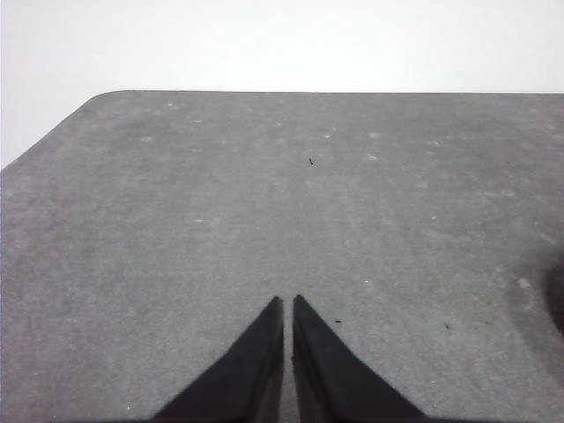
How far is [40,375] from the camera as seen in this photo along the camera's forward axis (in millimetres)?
233

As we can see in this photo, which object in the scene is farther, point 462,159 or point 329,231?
point 462,159

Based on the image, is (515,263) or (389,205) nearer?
(515,263)

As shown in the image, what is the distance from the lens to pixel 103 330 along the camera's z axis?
26.2cm

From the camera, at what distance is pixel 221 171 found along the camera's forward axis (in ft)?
1.48

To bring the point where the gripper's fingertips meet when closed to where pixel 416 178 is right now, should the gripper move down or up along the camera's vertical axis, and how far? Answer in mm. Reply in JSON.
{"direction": "up", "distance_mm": 67}

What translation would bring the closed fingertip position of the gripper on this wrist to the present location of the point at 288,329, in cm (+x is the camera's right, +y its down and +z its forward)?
(-0.1, 4.7, 14.0)

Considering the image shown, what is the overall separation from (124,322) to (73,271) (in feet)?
0.24

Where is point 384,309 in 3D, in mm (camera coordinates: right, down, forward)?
(67, 68, 278)

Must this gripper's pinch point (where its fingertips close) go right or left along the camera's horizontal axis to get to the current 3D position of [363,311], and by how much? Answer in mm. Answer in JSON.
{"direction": "right", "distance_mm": 51}

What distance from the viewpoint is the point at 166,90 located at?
703mm

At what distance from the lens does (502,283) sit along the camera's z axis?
0.30 meters

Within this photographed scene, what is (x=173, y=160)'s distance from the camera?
18.60 inches

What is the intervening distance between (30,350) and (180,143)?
32.2 centimetres

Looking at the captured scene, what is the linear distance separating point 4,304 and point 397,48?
2.106ft

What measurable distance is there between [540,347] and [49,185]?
0.46 meters

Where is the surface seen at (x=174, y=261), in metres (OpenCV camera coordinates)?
(-0.092, 0.039, 0.320)

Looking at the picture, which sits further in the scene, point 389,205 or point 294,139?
point 294,139

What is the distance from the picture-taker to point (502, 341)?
257mm

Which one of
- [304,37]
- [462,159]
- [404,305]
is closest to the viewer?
[404,305]

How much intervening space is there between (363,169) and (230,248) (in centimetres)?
20.2

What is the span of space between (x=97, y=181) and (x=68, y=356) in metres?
0.23

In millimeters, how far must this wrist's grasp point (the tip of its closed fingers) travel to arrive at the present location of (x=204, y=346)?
149

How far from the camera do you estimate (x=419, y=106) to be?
2.134 feet

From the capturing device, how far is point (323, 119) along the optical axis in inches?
23.52

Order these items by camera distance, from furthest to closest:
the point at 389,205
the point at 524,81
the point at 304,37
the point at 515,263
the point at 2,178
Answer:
the point at 524,81 > the point at 304,37 > the point at 2,178 > the point at 389,205 > the point at 515,263

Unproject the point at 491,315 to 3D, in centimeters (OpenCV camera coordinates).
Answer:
(13.9, 7.1, 27.6)
